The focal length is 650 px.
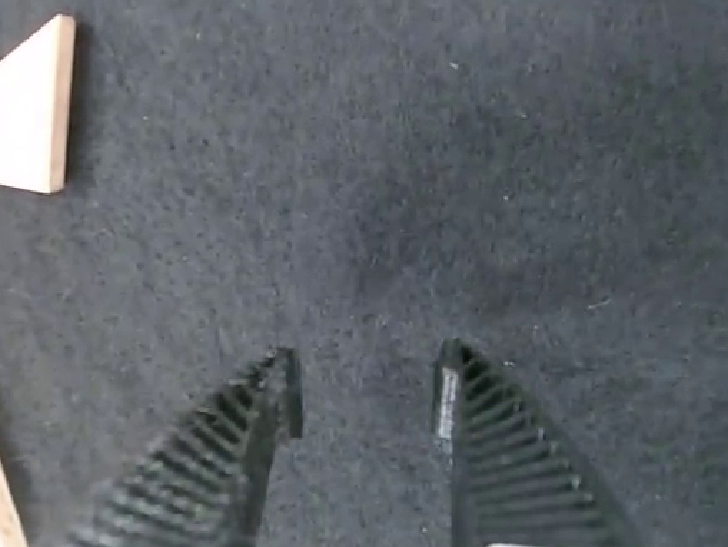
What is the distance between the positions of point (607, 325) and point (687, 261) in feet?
0.067

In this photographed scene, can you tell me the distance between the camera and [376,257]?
0.458 ft

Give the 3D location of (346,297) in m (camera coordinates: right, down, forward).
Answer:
(-0.004, 0.005, 0.142)

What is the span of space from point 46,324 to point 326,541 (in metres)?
0.083

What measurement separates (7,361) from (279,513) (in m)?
0.073

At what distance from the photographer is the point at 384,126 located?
0.439 ft

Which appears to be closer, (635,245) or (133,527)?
(133,527)

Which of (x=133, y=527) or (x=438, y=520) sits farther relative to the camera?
(x=438, y=520)

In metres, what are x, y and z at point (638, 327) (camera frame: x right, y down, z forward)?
(0.058, 0.011, 0.140)

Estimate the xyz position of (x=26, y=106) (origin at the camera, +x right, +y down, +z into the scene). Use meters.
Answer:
(-0.069, -0.034, 0.131)

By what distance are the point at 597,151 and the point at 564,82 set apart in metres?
0.015

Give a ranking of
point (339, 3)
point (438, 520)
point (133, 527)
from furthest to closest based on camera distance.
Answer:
1. point (438, 520)
2. point (339, 3)
3. point (133, 527)

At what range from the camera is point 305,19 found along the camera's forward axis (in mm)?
130

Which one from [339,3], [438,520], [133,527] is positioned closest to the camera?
[133,527]

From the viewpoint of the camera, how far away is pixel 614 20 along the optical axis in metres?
0.127

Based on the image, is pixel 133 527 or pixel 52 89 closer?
pixel 133 527

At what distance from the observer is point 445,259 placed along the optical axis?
0.139 m

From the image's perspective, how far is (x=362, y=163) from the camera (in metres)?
0.135

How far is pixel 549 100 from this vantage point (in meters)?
0.131

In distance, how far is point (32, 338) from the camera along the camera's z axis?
14.8 cm

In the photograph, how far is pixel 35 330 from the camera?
0.148 m

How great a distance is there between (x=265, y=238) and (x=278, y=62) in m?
0.036
